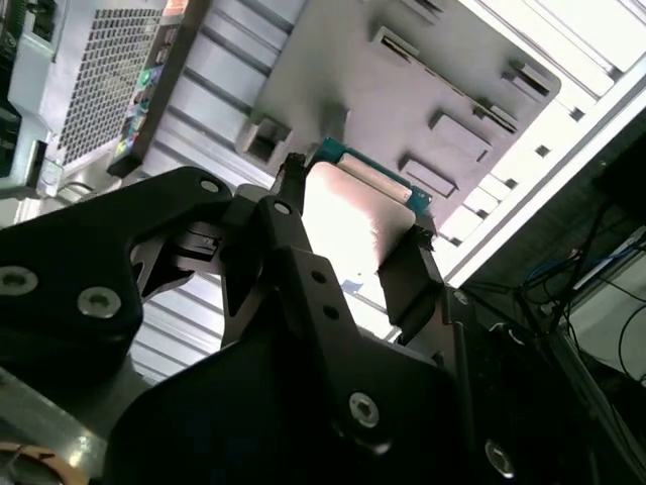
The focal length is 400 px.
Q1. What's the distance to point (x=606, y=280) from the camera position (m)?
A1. 1.242 m

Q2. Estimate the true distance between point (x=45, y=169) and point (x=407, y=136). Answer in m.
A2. 0.283 m

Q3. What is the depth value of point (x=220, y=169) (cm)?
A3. 40.6 cm

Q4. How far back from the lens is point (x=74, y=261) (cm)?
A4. 6.8 cm

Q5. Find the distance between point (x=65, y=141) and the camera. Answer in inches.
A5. 10.1 in

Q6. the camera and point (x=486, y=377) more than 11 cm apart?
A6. no

